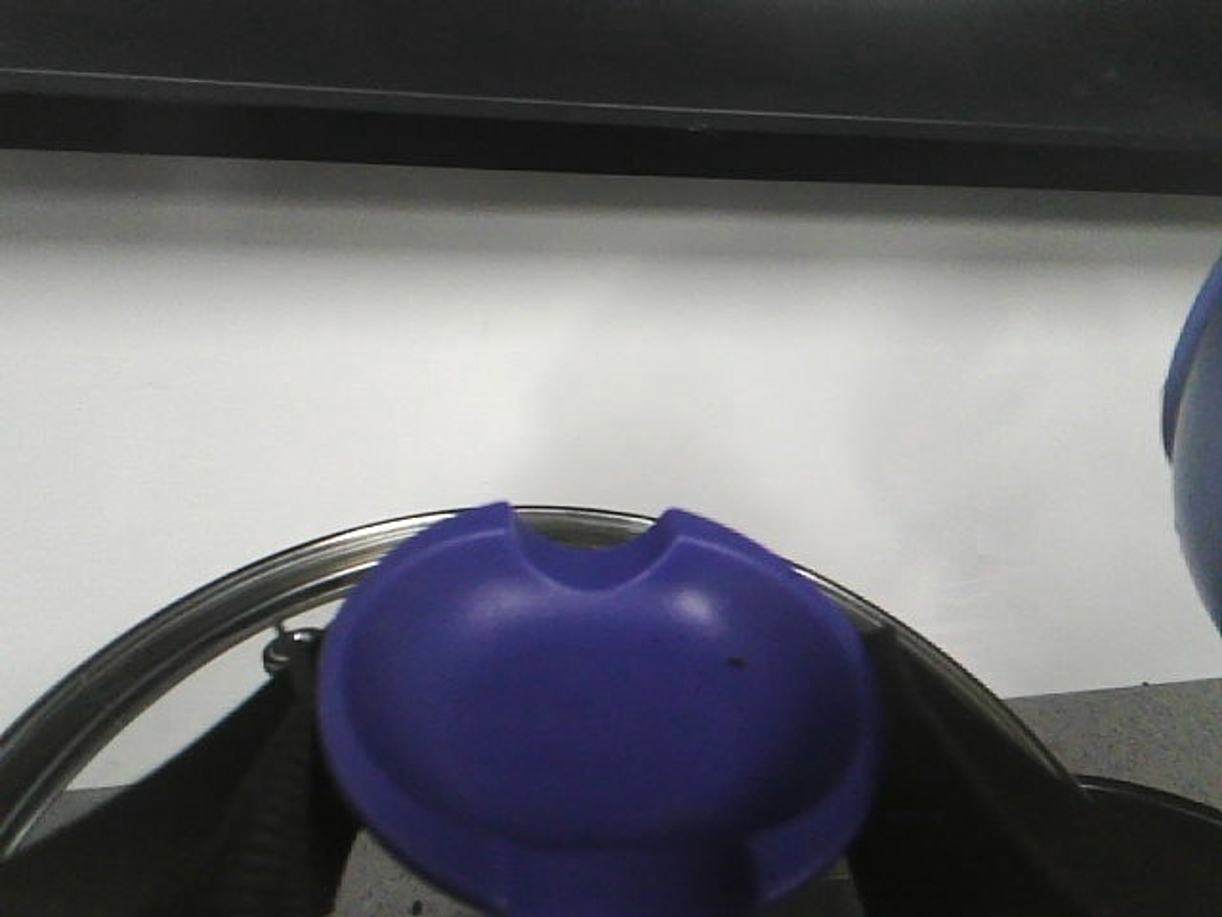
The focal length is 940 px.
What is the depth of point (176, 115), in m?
0.27
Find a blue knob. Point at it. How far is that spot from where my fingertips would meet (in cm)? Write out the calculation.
Where the fingertips would meet: pixel (608, 688), depth ≈ 11.6 cm
Blue knob: pixel (621, 730), depth ≈ 10.7 cm
Ahead = object depth − fingertip depth = 10.7 − 11.6 = -0.9 cm
Right of the fingertips ≈ 0.1 cm
Down from the fingertips ≈ 0.2 cm
Distance = √(ahead² + right² + down²) = √((-0.9)² + 0.1² + 0.2²) = 0.9 cm
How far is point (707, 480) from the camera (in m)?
0.45
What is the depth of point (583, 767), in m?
0.10
